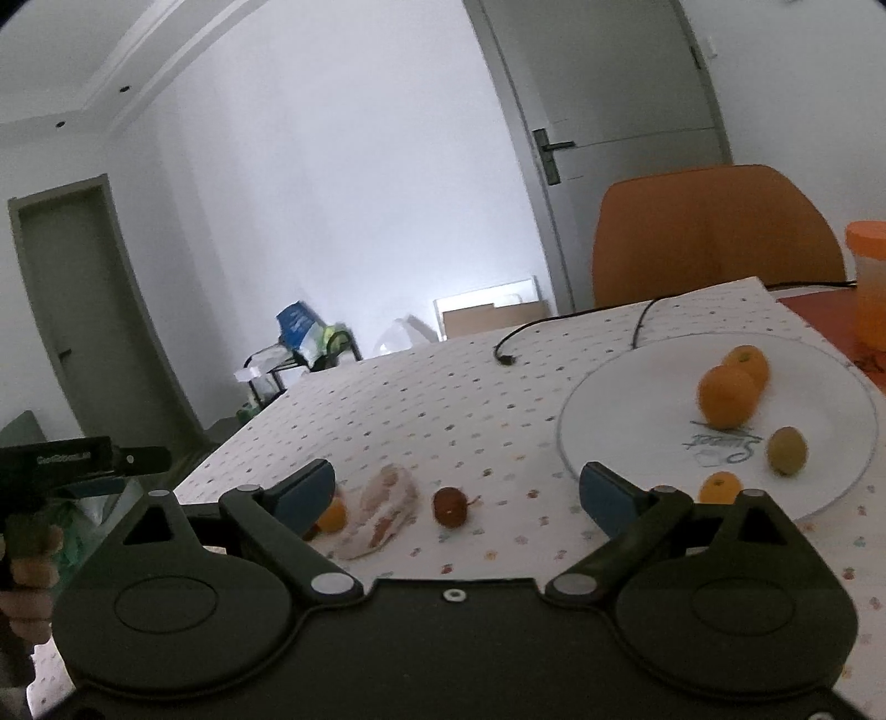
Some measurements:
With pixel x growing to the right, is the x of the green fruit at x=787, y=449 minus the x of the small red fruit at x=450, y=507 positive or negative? Positive.
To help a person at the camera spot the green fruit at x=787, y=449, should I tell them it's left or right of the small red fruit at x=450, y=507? Right.
